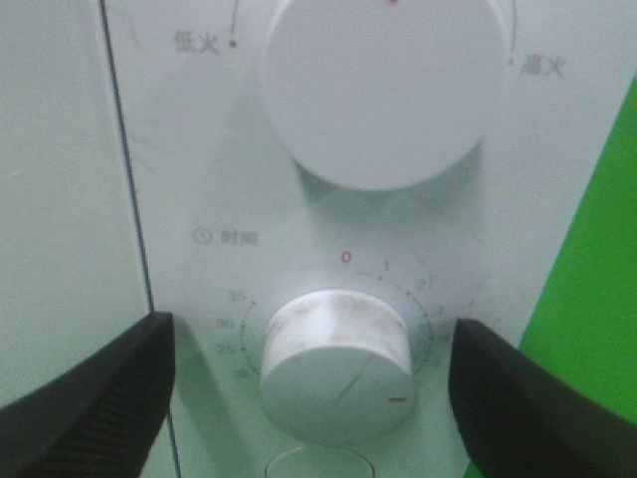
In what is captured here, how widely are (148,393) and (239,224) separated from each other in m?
0.038

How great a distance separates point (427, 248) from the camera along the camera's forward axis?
11.2cm

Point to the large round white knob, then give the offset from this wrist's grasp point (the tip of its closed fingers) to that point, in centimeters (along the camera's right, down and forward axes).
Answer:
(383, 90), offset (1.0, -5.1, -4.5)

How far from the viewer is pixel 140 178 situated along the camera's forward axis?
0.343ft

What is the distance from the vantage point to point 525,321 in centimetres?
12.4

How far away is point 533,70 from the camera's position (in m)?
0.090

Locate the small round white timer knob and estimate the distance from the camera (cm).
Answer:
[333,363], 11.0 cm

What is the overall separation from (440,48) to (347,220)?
4.5 cm

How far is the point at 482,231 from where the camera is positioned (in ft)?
0.358

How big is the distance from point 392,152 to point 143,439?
7.1 centimetres

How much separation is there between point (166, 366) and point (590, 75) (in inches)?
3.98

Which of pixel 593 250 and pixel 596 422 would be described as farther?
pixel 593 250

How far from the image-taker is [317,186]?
104 mm

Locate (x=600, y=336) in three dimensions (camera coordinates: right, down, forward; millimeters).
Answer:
(57, 23, 102)

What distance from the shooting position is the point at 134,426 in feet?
0.294

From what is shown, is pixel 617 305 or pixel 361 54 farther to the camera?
pixel 617 305

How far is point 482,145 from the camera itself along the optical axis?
9.8 centimetres

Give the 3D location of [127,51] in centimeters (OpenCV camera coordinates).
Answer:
(-3.4, -3.0, 9.0)

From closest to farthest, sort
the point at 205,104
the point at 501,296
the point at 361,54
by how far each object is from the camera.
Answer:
1. the point at 361,54
2. the point at 205,104
3. the point at 501,296
